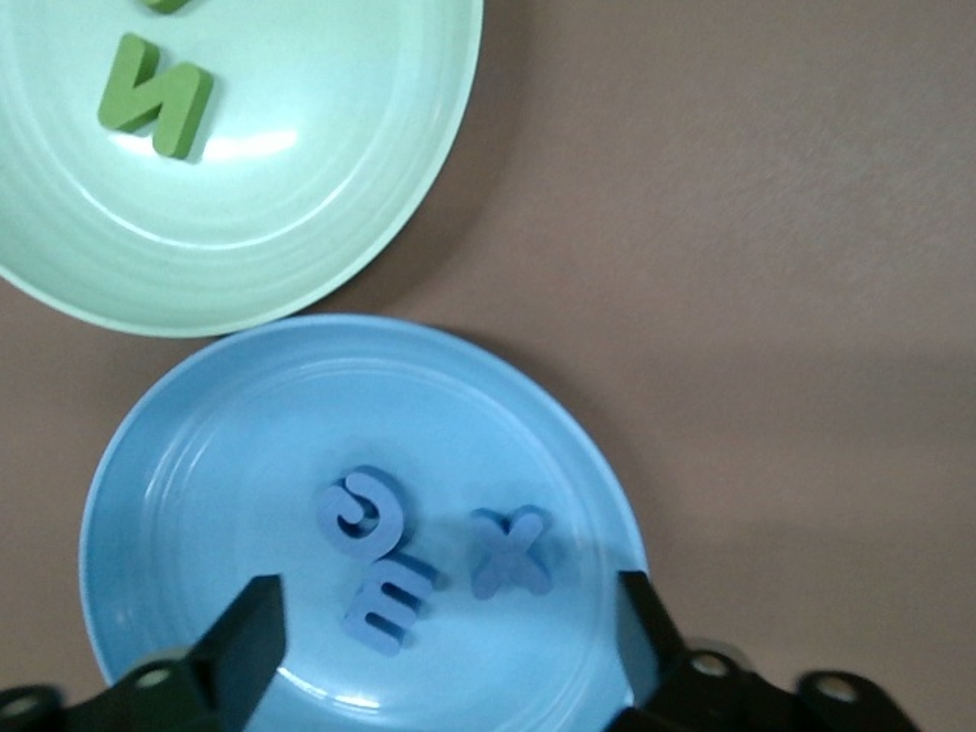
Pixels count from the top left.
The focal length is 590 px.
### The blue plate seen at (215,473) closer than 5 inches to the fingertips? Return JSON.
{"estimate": true}

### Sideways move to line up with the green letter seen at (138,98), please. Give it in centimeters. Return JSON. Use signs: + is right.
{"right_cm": -11.0}

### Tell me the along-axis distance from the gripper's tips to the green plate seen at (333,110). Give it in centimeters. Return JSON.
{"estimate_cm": 5.2}

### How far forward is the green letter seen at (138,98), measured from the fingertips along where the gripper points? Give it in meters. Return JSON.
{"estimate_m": 0.055}

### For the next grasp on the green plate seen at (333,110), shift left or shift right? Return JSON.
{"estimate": "left"}

